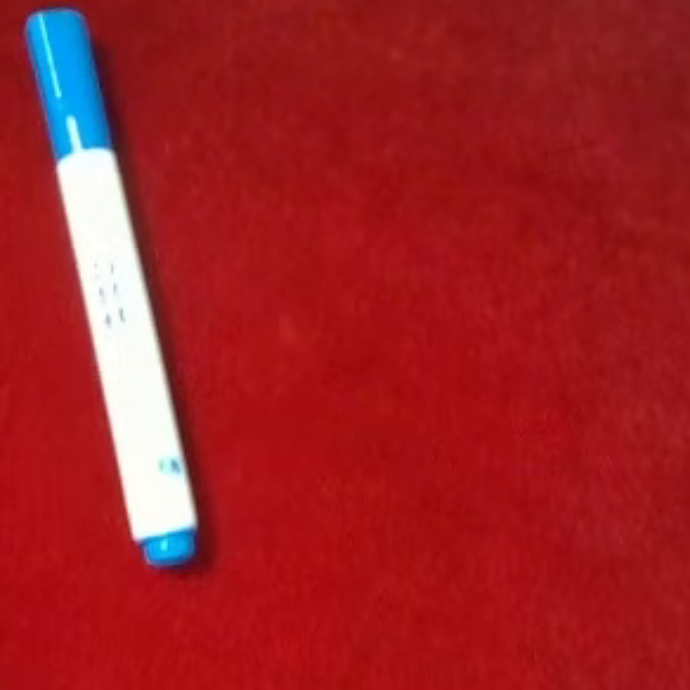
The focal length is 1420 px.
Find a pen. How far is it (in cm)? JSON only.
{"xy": [121, 322], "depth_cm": 36.1}
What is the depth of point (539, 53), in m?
0.40
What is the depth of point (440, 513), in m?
0.38
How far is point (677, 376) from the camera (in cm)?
39.5
